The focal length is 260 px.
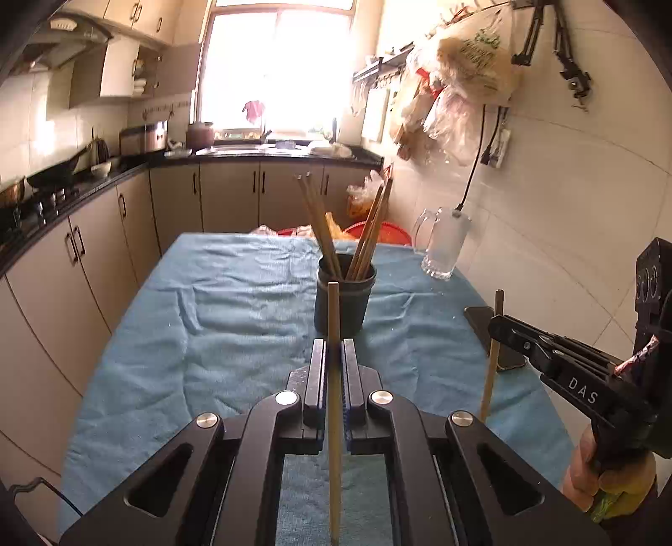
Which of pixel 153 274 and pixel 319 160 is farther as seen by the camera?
pixel 319 160

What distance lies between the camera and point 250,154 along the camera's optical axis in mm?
1288

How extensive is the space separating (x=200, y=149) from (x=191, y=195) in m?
0.390

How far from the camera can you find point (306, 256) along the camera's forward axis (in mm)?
562

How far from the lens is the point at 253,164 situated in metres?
1.316

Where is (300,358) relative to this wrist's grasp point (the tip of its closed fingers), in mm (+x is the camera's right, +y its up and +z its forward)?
(-45, -71, 207)

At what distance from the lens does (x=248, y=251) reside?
1.791ft

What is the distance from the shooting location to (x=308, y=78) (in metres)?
1.538

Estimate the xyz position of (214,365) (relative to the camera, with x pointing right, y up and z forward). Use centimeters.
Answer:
(-15.6, -11.1, 29.9)

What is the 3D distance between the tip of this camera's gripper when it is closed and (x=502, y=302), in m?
0.140

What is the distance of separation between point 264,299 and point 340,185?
1.219 metres

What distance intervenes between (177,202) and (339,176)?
3.323 feet

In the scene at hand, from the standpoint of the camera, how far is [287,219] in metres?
1.550

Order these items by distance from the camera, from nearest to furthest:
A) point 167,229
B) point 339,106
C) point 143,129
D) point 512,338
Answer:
point 512,338
point 143,129
point 167,229
point 339,106

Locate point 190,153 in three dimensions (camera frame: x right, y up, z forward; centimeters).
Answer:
(-88.2, 77.6, 126.4)

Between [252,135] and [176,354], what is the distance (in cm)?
187.3

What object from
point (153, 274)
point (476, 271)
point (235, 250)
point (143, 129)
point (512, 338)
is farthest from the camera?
point (143, 129)

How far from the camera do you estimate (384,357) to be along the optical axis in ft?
1.180

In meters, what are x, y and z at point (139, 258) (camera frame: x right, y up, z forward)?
(-1.165, 0.128, 1.224)

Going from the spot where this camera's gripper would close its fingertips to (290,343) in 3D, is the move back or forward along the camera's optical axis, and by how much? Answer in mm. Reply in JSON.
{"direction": "forward", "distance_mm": 225}

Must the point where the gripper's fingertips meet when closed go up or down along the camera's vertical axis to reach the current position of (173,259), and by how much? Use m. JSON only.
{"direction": "up", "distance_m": 0.078}

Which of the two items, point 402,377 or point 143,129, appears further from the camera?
point 143,129

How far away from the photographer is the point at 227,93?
150.7 centimetres

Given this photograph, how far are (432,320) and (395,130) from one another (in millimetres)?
915

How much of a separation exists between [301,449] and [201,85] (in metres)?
2.297

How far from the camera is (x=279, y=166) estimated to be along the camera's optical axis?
135.2cm
